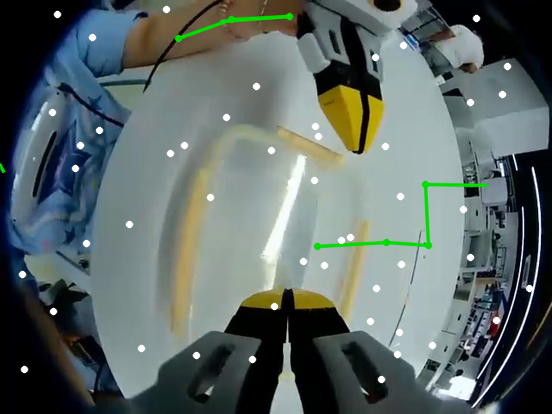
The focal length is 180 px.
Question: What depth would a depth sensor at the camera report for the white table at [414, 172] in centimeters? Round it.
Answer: 35 cm.

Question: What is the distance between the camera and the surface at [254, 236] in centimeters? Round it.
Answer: 20 cm.

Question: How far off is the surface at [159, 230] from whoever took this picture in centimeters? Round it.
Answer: 16 cm.

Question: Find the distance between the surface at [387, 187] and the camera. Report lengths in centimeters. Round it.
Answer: 30 cm.

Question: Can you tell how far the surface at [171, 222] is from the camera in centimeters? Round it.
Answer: 16 cm.

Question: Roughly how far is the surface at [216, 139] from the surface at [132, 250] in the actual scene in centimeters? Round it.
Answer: 16 cm.

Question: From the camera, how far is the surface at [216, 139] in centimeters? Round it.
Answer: 19 cm.

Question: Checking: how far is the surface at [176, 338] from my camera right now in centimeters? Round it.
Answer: 15 cm.

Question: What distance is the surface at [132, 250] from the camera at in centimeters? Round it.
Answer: 14 cm.

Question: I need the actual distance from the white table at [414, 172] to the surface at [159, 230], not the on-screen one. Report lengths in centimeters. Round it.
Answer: 49 cm.

